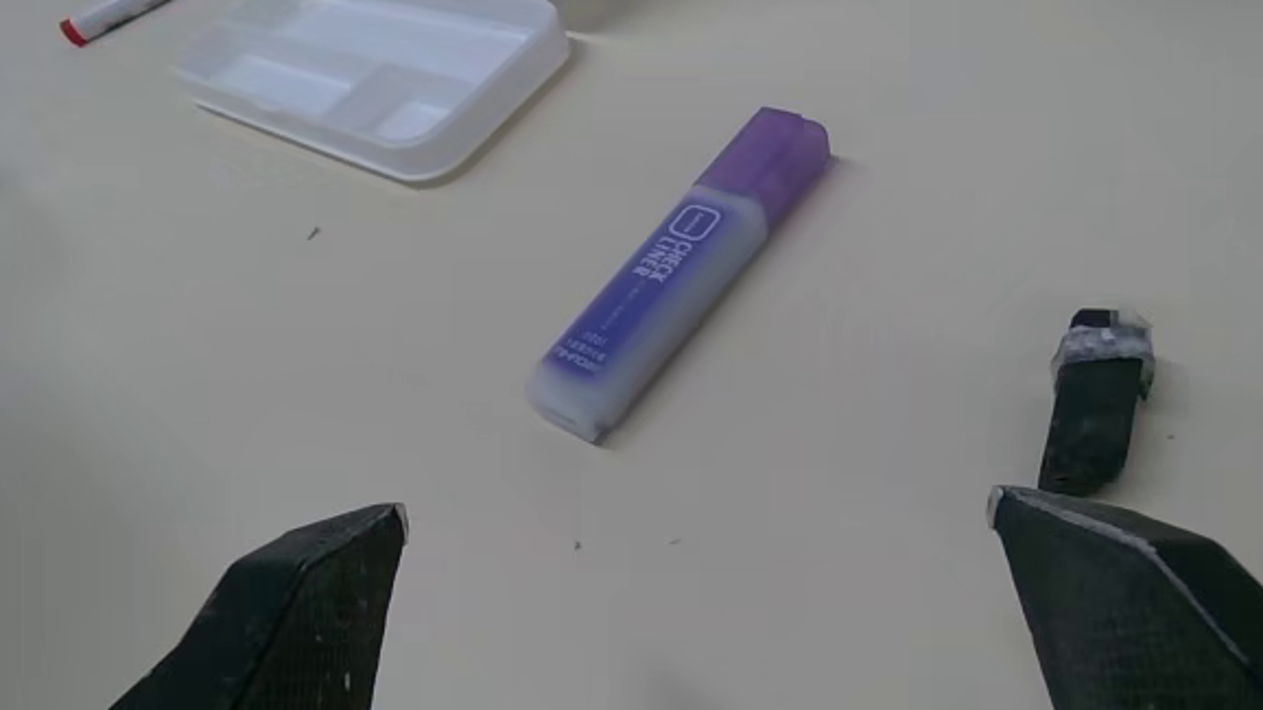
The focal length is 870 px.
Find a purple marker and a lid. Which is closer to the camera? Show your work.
Purple marker: at (608, 357), depth: about 21.6 cm
Lid: at (772, 160), depth: about 24.7 cm
Depths: 21.6 < 24.7
Answer: purple marker
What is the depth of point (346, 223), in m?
0.31
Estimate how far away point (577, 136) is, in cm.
30.3
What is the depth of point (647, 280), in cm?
22.8
